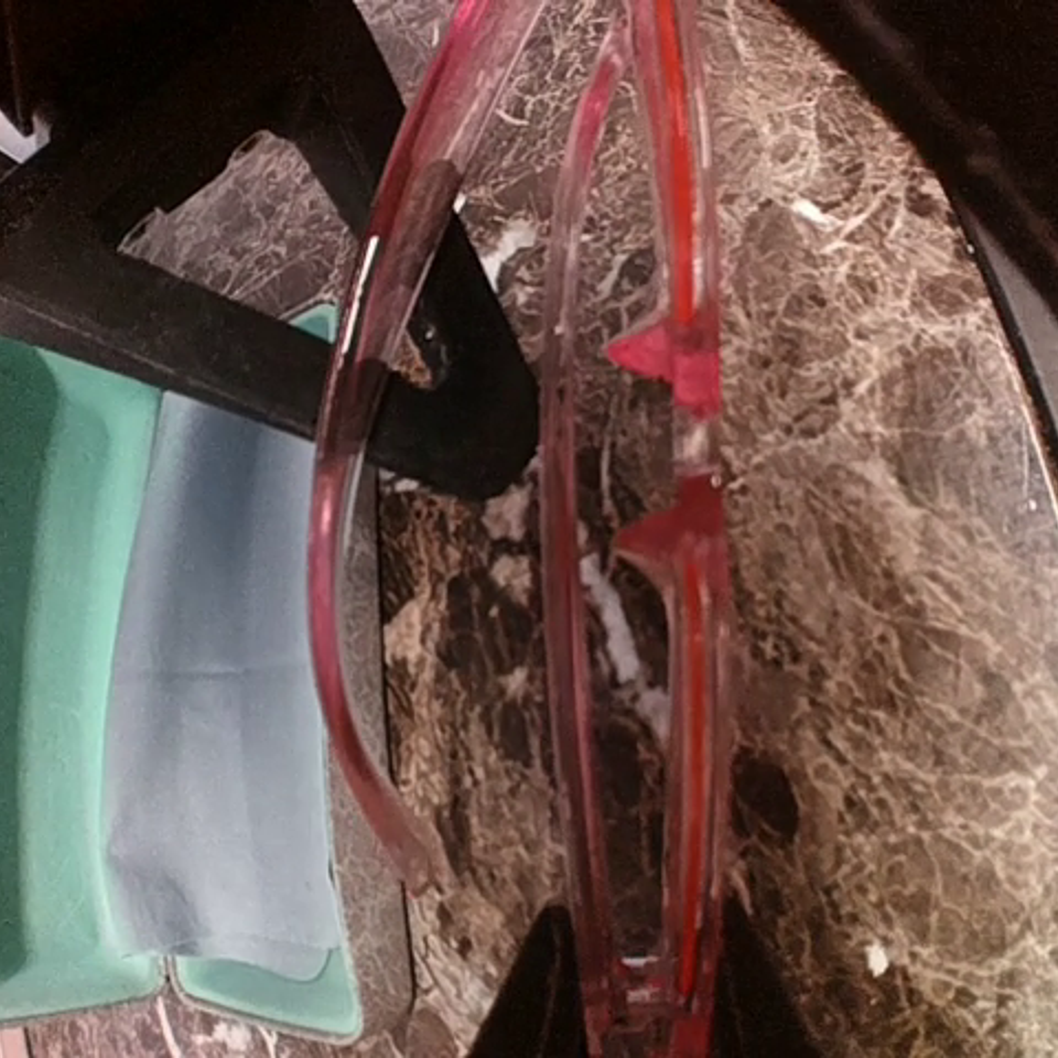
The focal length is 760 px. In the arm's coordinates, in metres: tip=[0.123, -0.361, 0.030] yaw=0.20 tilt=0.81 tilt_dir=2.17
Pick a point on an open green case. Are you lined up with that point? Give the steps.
Open green case: at (27, 664)
Spot straight below the gripper: (643, 933)
Gap right in the image ≈ -0.141 m
Gap up in the image ≈ 0.037 m
Image right, in the arm's axes = (cos(yaw), sin(yaw)) = (cos(0.20), sin(0.20)) = (0.980, 0.199)
Image up, in the arm's axes = (-sin(yaw), cos(yaw)) = (-0.199, 0.980)
Move = gap right · image right + gap up · image up = -0.141 · (0.980, 0.199) + 0.037 · (-0.199, 0.980) = (-0.146, 0.008) m
Target = tip + move = (0.123, -0.361) + (-0.146, 0.008) = (-0.023, -0.353) m
Length of the move = √((-0.146)² + 0.008²) = 0.146 m
Lined up (within 0.02 m)? 0.146 ≥ 0.02, so no
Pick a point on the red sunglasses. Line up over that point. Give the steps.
Red sunglasses: at (677, 554)
Spot straight below the gripper: (643, 933)
Gap right in the image ≈ 0.000 m
Gap up in the image ≈ 0.058 m
Image right, in the arm's axes = (cos(yaw), sin(yaw)) = (cos(0.20), sin(0.20)) = (0.980, 0.199)
Image up, in the arm's axes = (-sin(yaw), cos(yaw)) = (-0.199, 0.980)
Move = gap right · image right + gap up · image up = 0.000 · (0.980, 0.199) + 0.058 · (-0.199, 0.980) = (-0.012, 0.057) m
Target = tip + move = (0.123, -0.361) + (-0.012, 0.057) = (0.111, -0.304) m
Length of the move = √((-0.012)² + 0.057²) = 0.058 m
Lined up before the move (within 0.02 m)? 0.058 ≥ 0.02, so no
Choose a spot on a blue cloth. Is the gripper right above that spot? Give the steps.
Blue cloth: at (214, 706)
Spot straight below the gripper: (643, 933)
Gap right in the image ≈ -0.112 m
Gap up in the image ≈ 0.033 m
Image right, in the arm's axes = (cos(yaw), sin(yaw)) = (cos(0.20), sin(0.20)) = (0.980, 0.199)
Image up, in the arm's axes = (-sin(yaw), cos(yaw)) = (-0.199, 0.980)
Move = gap right · image right + gap up · image up = -0.112 · (0.980, 0.199) + 0.033 · (-0.199, 0.980) = (-0.116, 0.010) m
Target = tip + move = (0.123, -0.361) + (-0.116, 0.010) = (0.007, -0.351) m
Length of the move = √((-0.116)² + 0.010²) = 0.116 m
Lined up (within 0.02 m)? 0.116 ≥ 0.02, so no
